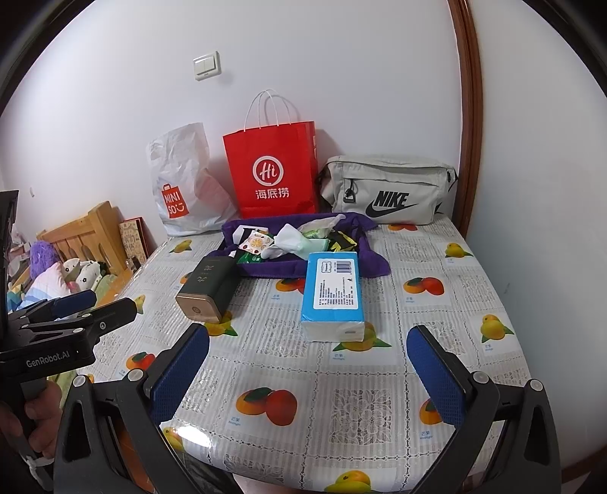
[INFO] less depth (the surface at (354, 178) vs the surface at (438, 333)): the surface at (438, 333)
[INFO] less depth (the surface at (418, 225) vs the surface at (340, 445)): the surface at (340, 445)
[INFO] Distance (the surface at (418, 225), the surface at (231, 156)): 55.0cm
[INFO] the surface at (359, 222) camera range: 57.6cm
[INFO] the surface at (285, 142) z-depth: 53.6cm
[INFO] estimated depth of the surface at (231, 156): 57.3cm
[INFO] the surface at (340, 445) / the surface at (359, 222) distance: 48.9cm
